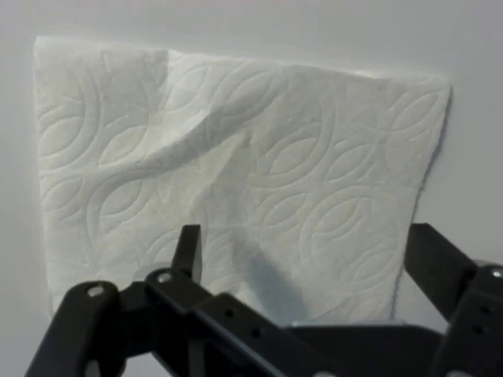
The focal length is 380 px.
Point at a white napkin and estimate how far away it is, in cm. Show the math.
Position in the image: (268, 151)
Edge pixels: (39, 169), (413, 208)
Span in the image = √((413 − 39)² + (208 − 169)²) = 376 px
Physical span ≈ 17.9 cm
Distance from the camera = focal length × physical span ÷ span in the image = 380 × 17.9 ÷ 376 = 18.1 cm
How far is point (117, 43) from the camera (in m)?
0.160
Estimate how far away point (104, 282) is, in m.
0.111
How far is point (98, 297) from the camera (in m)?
0.103
